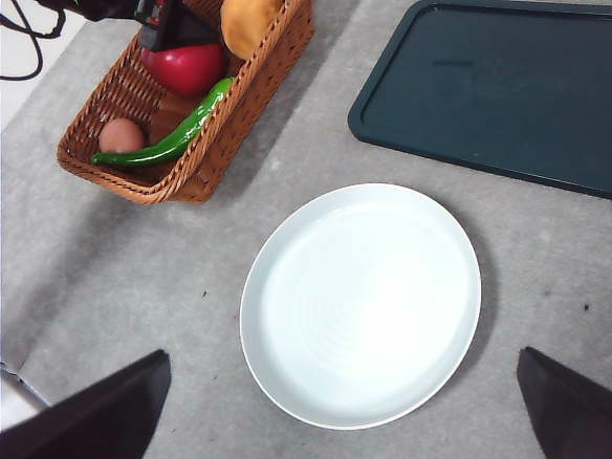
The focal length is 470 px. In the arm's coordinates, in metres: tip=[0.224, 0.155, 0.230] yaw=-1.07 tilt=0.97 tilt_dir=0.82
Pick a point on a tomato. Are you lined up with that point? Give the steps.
Tomato: at (187, 67)
Going straight down, the gripper lands at: (485, 457)
Error right in the picture: about -0.227 m
Error up in the picture: about 0.362 m
Picture right, in the arm's axes = (cos(yaw), sin(yaw)) = (cos(-1.07), sin(-1.07)) = (0.480, -0.877)
Picture up, in the arm's axes = (-sin(yaw), cos(yaw)) = (0.877, 0.480)
Move = error right * picture right + error up * picture up = -0.227 * (0.480, -0.877) + 0.362 * (0.877, 0.480) = (0.209, 0.373) m
New position = tip + move = (0.224, 0.155) + (0.209, 0.373) = (0.433, 0.528) m
Length of the move = sqrt(0.209^2 + 0.373^2) = 0.428 m
Lined up (within 0.02 m)? 0.428 >= 0.02, so no
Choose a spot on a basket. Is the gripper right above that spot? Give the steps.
Basket: at (236, 122)
Going straight down, the gripper lands at: (485, 457)
Error right in the picture: about -0.178 m
Error up in the picture: about 0.293 m
Picture right, in the arm's axes = (cos(yaw), sin(yaw)) = (cos(-1.07), sin(-1.07)) = (0.480, -0.877)
Picture up, in the arm's axes = (-sin(yaw), cos(yaw)) = (0.877, 0.480)
Move = error right * picture right + error up * picture up = -0.178 * (0.480, -0.877) + 0.293 * (0.877, 0.480) = (0.172, 0.297) m
New position = tip + move = (0.224, 0.155) + (0.172, 0.297) = (0.396, 0.452) m
Length of the move = sqrt(0.172^2 + 0.297^2) = 0.343 m
Lined up (within 0.02 m)? 0.343 >= 0.02, so no
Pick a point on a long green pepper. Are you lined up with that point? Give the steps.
Long green pepper: at (173, 140)
Going straight down, the gripper lands at: (485, 457)
Error right in the picture: about -0.240 m
Error up in the picture: about 0.282 m
Picture right, in the arm's axes = (cos(yaw), sin(yaw)) = (cos(-1.07), sin(-1.07)) = (0.480, -0.877)
Picture up, in the arm's axes = (-sin(yaw), cos(yaw)) = (0.877, 0.480)
Move = error right * picture right + error up * picture up = -0.240 * (0.480, -0.877) + 0.282 * (0.877, 0.480) = (0.132, 0.346) m
New position = tip + move = (0.224, 0.155) + (0.132, 0.346) = (0.356, 0.501) m
Length of the move = sqrt(0.132^2 + 0.346^2) = 0.370 m
Lined up (within 0.02 m)? 0.370 >= 0.02, so no
